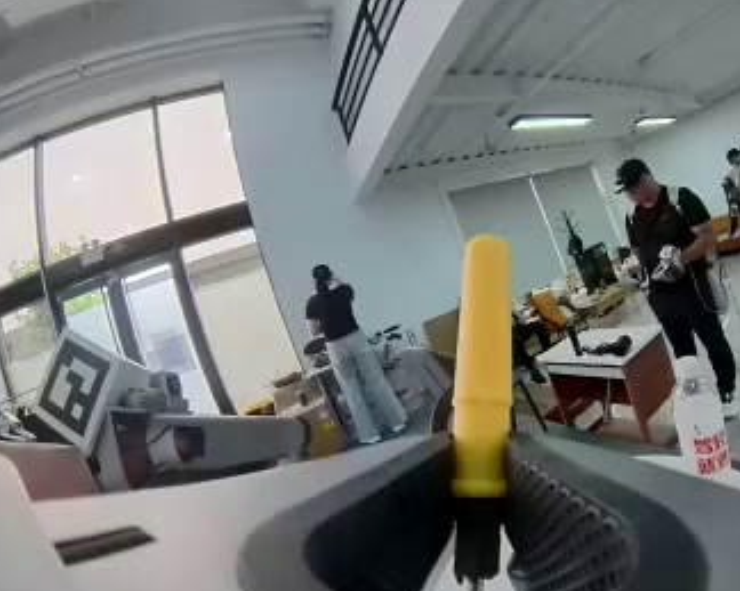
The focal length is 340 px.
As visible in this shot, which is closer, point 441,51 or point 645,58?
point 441,51

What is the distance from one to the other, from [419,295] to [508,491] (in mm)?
4131

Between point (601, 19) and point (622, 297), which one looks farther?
point (622, 297)

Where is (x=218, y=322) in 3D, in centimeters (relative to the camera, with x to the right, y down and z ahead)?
(-172.1, 31.3, 401.6)

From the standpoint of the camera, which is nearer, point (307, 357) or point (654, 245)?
point (654, 245)

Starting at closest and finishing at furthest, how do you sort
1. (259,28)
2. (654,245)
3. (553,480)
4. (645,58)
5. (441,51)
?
1. (553,480)
2. (654,245)
3. (441,51)
4. (645,58)
5. (259,28)

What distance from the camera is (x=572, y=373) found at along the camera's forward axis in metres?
1.598

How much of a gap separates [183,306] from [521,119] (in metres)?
4.108

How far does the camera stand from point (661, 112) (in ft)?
11.741

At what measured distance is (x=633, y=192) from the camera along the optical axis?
4.832ft

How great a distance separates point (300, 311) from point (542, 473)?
12.963 feet

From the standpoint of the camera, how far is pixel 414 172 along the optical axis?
4300 mm

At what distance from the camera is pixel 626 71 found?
8.935 ft

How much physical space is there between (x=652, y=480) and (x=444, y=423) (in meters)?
1.684

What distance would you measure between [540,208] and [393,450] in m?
5.387

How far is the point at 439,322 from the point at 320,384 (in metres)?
1.620

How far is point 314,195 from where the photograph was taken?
3988 mm

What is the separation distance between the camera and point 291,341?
12.996ft

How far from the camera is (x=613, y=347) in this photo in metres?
1.360

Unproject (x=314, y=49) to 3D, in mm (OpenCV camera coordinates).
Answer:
(-901, -3099, 3977)

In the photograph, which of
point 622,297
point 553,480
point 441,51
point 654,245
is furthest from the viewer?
point 622,297

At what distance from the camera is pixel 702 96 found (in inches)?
126.88

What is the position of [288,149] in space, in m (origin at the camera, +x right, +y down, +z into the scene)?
(-0.993, -1.648, 3.925)
